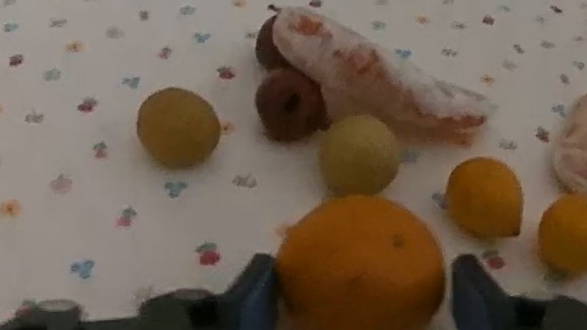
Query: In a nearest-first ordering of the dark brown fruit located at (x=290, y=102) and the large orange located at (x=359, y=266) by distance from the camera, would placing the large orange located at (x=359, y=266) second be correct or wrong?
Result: Wrong.
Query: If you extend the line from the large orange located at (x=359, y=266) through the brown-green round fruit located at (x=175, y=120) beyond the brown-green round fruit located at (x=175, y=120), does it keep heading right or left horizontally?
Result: Left.
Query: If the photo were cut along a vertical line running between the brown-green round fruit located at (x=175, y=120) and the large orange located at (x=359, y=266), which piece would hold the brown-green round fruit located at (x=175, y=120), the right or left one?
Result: Left.
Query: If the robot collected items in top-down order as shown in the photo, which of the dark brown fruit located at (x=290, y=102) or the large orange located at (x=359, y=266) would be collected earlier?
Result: The dark brown fruit.
